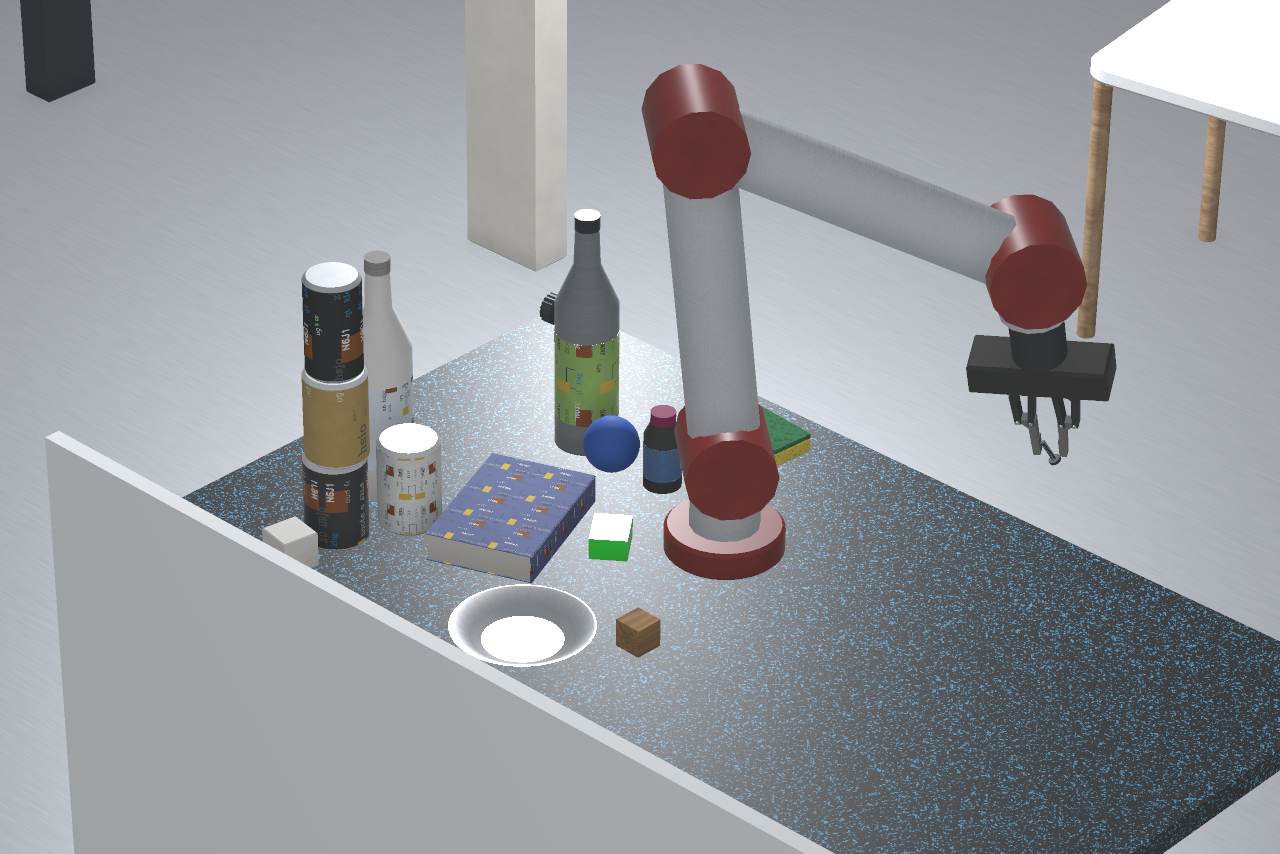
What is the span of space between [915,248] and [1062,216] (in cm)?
18.2

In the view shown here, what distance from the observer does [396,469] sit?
4.928 metres

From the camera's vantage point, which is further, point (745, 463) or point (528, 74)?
point (528, 74)

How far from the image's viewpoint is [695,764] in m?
4.594

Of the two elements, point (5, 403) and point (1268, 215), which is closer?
point (5, 403)

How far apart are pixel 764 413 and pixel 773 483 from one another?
328 millimetres

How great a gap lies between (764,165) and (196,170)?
100.59 inches

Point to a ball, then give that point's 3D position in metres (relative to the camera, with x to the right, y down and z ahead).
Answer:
[611,444], at (-0.033, 0.020, 5.056)

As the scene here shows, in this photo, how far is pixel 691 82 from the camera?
15.306 feet

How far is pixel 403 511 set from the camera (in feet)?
16.255

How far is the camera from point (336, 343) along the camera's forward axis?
4802 millimetres

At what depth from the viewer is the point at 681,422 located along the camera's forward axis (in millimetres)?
4905

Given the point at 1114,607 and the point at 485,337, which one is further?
the point at 485,337

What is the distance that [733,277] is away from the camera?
4.740 m

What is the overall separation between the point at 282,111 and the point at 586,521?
2384mm

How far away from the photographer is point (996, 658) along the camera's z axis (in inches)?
187.85

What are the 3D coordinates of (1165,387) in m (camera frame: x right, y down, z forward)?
(0.782, -0.059, 6.488)

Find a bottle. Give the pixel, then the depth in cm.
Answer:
(661, 452), 502.9 cm

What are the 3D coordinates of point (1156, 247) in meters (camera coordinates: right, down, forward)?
(0.813, -0.283, 6.863)
